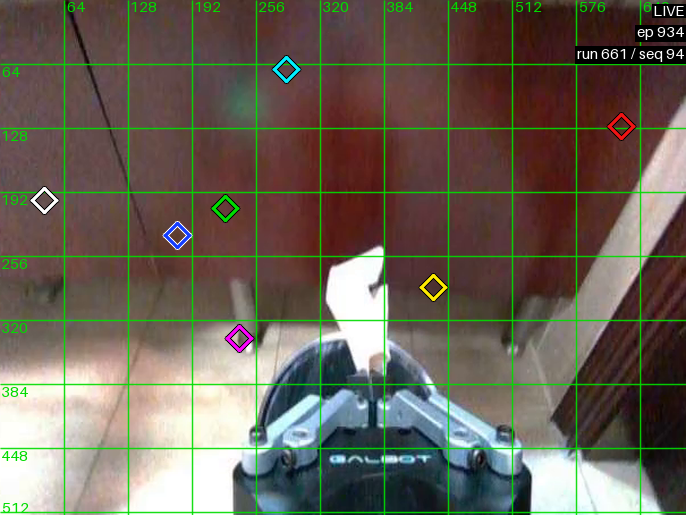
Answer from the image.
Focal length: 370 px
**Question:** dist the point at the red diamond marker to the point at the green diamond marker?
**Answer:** 21.8 inches

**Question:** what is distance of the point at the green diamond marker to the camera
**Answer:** 21.8 inches

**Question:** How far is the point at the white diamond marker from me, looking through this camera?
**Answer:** 21.3 inches

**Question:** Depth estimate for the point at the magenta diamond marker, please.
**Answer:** 30.5 inches

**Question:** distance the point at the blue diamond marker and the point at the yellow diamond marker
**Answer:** 16.8 inches

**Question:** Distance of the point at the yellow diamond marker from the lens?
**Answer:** 25.4 inches

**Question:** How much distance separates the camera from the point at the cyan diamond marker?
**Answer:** 17.6 inches

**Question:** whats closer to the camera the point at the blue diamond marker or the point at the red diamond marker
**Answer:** the point at the red diamond marker

